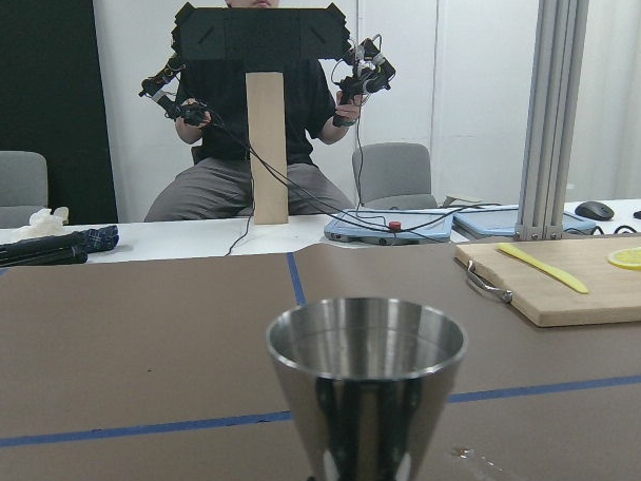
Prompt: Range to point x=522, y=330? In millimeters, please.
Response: 485 millimeters

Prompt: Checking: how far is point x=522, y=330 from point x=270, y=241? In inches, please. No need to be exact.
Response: 31 inches

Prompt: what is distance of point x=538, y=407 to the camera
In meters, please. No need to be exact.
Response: 0.37 meters

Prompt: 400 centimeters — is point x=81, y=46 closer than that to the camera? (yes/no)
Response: yes

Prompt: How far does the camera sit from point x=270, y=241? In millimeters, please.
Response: 1200 millimeters

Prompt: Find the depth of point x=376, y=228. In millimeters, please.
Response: 1155 millimeters

